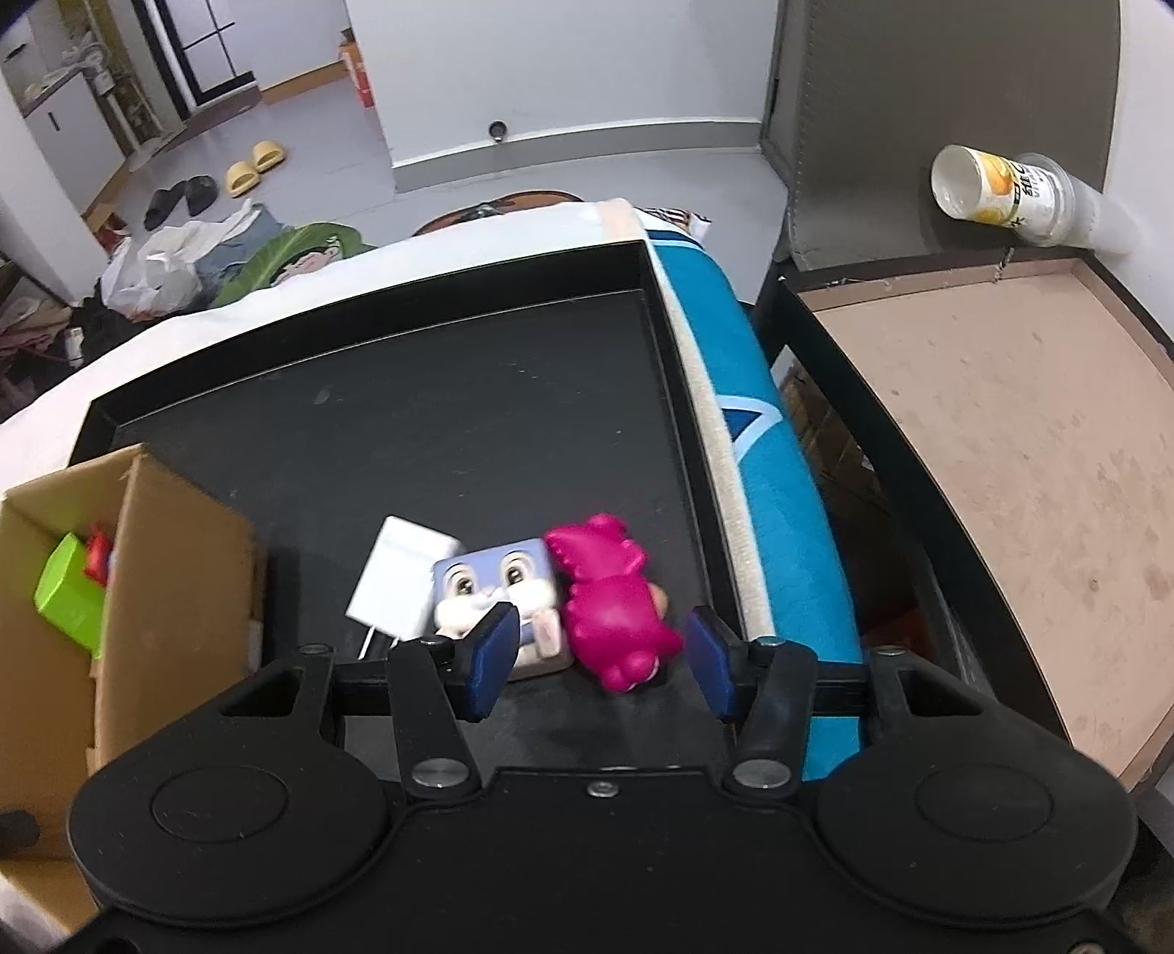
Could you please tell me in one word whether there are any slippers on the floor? Yes
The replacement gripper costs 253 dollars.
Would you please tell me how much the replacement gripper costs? 253 dollars
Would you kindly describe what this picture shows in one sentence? A black gripper with blue fingertips is held over a black tray containing a white adapter, a cube with a cartoon face and a magenta toy, with a cardboard box to the left and a room in the background.
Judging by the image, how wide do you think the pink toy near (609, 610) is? Edge to edge, the pink toy near (609, 610) spans 3.4 cm.
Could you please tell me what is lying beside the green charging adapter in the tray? The adapter is white; a cartoon-faced cube is beside it.
